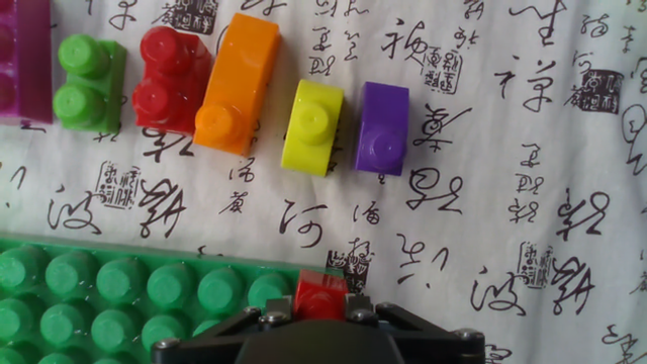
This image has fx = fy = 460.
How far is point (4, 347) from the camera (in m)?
0.29
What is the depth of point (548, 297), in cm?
33.2
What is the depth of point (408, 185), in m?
0.33
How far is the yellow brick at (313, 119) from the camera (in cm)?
30.0
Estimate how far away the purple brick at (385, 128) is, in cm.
30.7
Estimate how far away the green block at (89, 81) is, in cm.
29.6
